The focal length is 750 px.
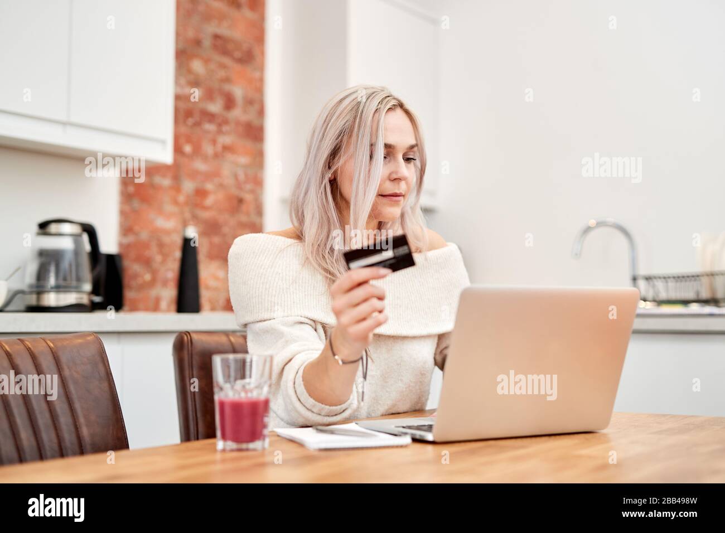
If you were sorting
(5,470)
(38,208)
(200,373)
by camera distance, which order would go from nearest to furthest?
1. (5,470)
2. (200,373)
3. (38,208)

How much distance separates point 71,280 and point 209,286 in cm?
93

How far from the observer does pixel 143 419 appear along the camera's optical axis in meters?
2.28

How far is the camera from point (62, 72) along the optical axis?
2447 mm

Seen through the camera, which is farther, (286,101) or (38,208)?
(286,101)

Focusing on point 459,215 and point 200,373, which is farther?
point 459,215

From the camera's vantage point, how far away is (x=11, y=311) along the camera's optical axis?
248cm

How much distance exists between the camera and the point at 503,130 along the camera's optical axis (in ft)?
11.5

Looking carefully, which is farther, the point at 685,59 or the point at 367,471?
the point at 685,59

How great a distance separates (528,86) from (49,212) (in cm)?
211

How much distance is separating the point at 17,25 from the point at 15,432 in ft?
5.75

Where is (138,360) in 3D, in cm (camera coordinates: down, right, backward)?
(29, -70, -232)

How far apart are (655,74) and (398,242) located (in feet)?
8.44

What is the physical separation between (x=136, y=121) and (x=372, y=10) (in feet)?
4.16

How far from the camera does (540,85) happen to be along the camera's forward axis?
11.1 feet

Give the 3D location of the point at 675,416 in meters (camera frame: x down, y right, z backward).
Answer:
(0.25, 0.52, -1.26)

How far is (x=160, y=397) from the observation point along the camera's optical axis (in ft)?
7.69

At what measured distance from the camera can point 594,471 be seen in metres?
0.78

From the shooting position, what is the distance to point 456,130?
3674mm

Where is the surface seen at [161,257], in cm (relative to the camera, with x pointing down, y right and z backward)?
(-4, -83, -310)

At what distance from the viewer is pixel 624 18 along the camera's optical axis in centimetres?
316

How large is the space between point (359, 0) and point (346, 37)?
0.18 metres

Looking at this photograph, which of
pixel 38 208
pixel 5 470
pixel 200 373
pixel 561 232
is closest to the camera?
pixel 5 470
